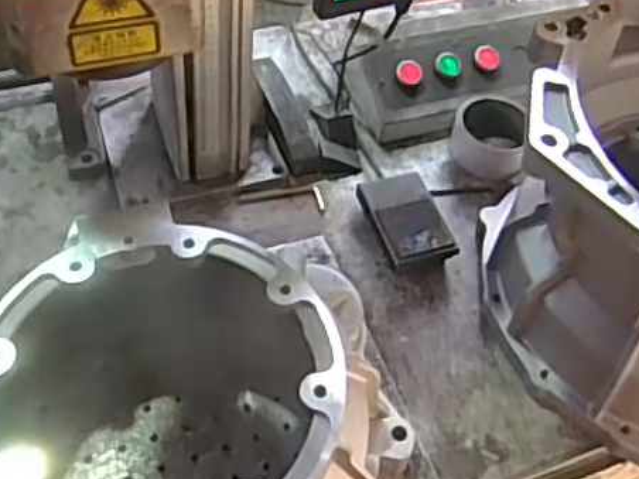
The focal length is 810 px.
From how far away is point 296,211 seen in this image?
0.824 metres

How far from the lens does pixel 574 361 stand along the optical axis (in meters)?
0.697

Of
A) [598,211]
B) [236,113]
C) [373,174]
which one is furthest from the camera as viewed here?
[373,174]

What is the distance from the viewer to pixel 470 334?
2.484 feet

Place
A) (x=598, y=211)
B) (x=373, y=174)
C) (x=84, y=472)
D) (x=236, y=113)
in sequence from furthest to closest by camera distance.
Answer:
(x=373, y=174) → (x=236, y=113) → (x=84, y=472) → (x=598, y=211)

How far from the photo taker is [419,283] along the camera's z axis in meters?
0.791

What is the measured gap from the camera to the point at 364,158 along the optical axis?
2.870 ft

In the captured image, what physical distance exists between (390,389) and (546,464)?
5.40 inches

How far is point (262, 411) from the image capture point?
0.688 m

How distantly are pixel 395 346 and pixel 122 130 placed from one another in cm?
36.4

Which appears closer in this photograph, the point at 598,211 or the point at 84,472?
the point at 598,211

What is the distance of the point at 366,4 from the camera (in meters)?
0.709

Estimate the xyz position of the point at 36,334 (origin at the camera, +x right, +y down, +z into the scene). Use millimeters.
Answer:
(-227, 73, 677)

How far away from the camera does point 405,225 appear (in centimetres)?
78.8

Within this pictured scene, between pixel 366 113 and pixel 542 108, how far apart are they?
1.134 feet

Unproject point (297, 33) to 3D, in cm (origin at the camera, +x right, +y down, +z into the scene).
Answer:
(-2.7, -25.7, 98.9)

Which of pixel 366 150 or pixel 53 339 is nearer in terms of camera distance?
pixel 53 339

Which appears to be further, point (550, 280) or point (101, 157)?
point (101, 157)

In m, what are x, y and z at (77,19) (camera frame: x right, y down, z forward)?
(-0.118, -0.108, 0.390)

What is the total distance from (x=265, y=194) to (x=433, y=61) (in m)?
0.245

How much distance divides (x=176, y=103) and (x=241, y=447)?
302 millimetres

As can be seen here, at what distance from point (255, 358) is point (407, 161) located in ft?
0.960

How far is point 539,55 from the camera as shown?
0.636 meters
